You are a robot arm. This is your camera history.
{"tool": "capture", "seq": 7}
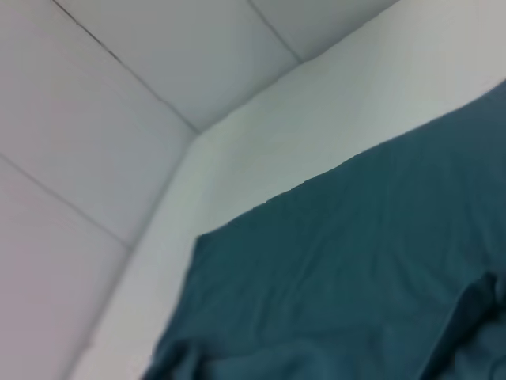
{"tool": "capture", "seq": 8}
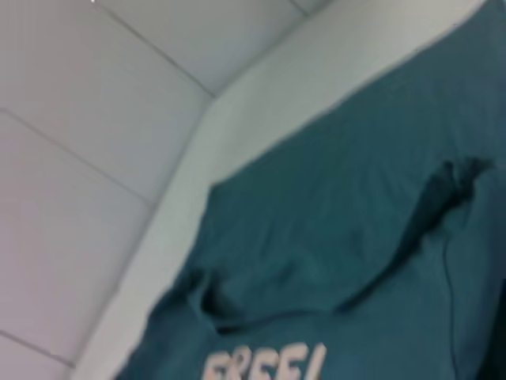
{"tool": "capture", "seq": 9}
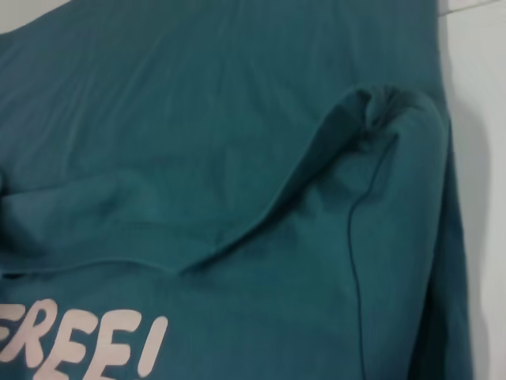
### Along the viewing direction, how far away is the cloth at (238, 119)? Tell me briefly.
The cloth at (238, 119) sits about 0.344 m away.

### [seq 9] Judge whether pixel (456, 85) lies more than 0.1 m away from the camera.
Yep.

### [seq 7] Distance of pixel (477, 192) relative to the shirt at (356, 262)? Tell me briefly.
Just about 0.129 m.

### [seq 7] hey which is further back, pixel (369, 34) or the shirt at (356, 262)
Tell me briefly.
Pixel (369, 34).

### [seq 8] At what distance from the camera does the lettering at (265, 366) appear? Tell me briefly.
Approximately 0.447 m.

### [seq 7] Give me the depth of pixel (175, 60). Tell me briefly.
Its depth is about 1.071 m.

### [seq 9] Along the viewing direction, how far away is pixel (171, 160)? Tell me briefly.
Around 0.360 m.

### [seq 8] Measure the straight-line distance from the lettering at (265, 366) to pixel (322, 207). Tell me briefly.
Somewhere around 0.179 m.

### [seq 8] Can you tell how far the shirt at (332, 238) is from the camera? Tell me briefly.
Close to 0.480 m.

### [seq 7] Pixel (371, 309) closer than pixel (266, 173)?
Yep.

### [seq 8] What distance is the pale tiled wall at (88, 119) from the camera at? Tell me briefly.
1.051 m from the camera.

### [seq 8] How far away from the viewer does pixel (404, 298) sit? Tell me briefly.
Its depth is about 0.357 m.

